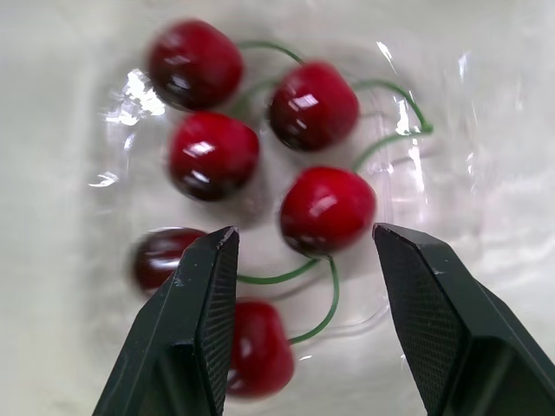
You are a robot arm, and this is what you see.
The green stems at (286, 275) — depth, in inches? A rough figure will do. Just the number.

5

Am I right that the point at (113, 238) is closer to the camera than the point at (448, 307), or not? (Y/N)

N.

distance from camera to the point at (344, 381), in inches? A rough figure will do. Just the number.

5

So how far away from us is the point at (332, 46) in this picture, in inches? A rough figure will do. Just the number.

5

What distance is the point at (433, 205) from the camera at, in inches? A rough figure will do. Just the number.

5

